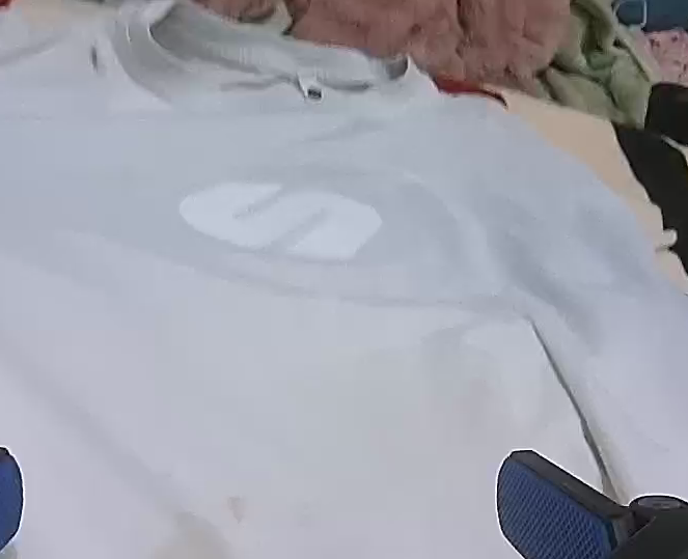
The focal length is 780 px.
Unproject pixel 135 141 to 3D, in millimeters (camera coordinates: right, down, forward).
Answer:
(-106, -71, 382)

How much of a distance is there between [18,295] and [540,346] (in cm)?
22.9

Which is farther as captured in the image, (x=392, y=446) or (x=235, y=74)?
(x=235, y=74)

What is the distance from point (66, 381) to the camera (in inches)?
9.75

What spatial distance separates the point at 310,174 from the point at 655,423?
0.700ft

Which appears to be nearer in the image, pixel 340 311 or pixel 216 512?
pixel 216 512

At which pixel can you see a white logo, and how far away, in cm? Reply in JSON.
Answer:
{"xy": [279, 219], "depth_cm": 36.2}

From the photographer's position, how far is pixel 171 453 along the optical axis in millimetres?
237

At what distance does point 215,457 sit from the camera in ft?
0.790

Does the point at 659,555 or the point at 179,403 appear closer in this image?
the point at 659,555

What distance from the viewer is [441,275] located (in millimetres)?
369

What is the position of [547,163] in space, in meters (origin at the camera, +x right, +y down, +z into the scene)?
(0.142, -0.079, 0.519)

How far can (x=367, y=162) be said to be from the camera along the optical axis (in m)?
0.437

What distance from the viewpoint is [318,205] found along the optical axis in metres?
0.383

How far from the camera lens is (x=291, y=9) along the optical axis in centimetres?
115.8

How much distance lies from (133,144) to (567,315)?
237mm

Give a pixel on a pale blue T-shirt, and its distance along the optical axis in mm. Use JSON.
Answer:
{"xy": [88, 276], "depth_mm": 292}

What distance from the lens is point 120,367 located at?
0.852ft

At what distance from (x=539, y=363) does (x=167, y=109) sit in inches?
9.42
